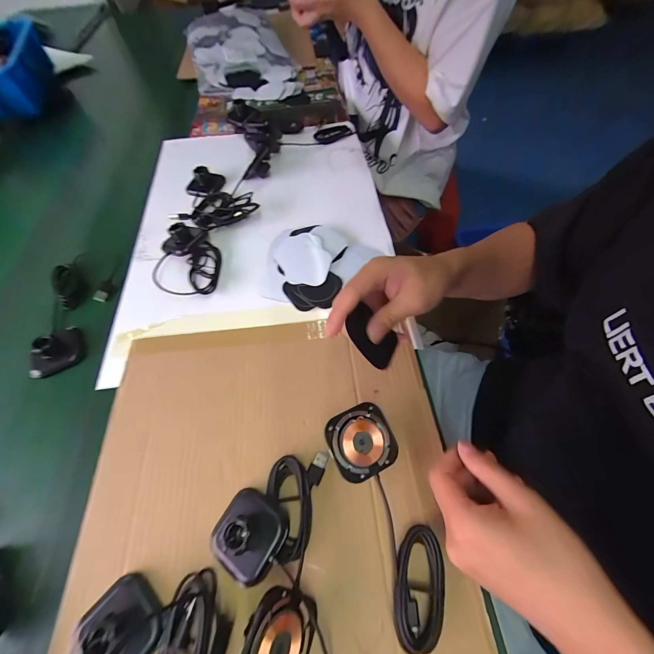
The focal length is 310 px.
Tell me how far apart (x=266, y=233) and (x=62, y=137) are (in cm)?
67.9

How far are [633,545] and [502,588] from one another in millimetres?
146

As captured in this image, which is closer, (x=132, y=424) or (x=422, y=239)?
(x=132, y=424)

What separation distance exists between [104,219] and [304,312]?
2.579ft

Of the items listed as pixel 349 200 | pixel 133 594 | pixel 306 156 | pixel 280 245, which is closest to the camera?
pixel 133 594

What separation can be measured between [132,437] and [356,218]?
42.6 cm

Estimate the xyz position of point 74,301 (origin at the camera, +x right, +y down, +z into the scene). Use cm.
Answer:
(-34.9, -3.5, 42.3)

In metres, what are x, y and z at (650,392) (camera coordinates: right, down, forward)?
(0.244, 0.050, 0.231)

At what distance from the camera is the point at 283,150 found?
57.5cm

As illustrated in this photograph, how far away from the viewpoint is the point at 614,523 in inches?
10.27

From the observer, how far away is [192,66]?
725mm

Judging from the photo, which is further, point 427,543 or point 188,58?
point 188,58

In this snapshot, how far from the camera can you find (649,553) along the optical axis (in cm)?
23.4

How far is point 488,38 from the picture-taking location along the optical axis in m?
0.477

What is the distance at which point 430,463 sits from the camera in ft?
0.992

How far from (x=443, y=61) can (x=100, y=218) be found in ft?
2.908

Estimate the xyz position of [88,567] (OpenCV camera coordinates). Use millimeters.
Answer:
(-210, 211, 269)

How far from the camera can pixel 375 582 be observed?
25.4 centimetres

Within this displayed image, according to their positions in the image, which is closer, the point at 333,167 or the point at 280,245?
the point at 280,245

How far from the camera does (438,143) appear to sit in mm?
717

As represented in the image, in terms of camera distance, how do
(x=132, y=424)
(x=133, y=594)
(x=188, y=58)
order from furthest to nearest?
(x=188, y=58)
(x=132, y=424)
(x=133, y=594)

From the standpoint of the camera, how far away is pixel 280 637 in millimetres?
217

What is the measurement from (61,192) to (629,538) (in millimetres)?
1161
